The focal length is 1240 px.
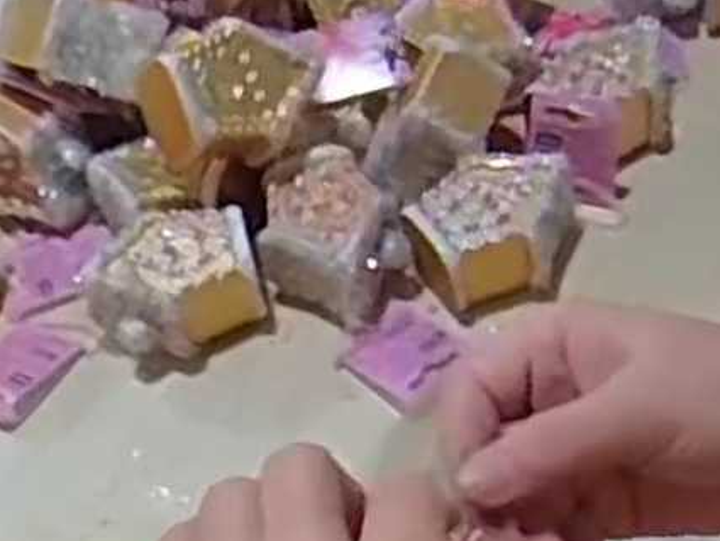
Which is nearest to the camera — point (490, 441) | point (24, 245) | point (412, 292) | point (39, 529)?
point (490, 441)

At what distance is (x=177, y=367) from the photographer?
0.618 m

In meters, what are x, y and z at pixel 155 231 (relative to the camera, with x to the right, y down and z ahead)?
(-0.101, -0.019, 0.621)

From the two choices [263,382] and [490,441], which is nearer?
[490,441]

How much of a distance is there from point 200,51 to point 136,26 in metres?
0.064

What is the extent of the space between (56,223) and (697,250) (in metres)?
0.344

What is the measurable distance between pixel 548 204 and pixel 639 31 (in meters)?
0.131

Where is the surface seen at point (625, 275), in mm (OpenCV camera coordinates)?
(139, 3, 642)

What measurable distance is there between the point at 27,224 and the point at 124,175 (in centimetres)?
7.4

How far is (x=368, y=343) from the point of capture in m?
0.596

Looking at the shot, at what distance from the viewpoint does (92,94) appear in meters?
0.668

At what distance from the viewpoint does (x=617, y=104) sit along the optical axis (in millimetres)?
628

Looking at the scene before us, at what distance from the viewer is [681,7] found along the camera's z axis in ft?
2.378

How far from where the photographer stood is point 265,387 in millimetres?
606

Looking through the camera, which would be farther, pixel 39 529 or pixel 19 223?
pixel 19 223

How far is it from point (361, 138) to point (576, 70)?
12.1 cm

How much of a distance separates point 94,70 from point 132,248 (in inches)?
3.89

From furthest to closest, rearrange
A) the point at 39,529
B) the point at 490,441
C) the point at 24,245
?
the point at 24,245, the point at 39,529, the point at 490,441

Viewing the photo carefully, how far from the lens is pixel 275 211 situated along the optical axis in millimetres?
625

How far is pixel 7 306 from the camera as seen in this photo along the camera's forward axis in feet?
2.211

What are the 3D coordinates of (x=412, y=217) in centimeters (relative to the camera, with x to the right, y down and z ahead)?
(2.5, -2.5, 59.5)

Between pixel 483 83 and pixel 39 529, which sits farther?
pixel 483 83

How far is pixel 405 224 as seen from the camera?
603 millimetres
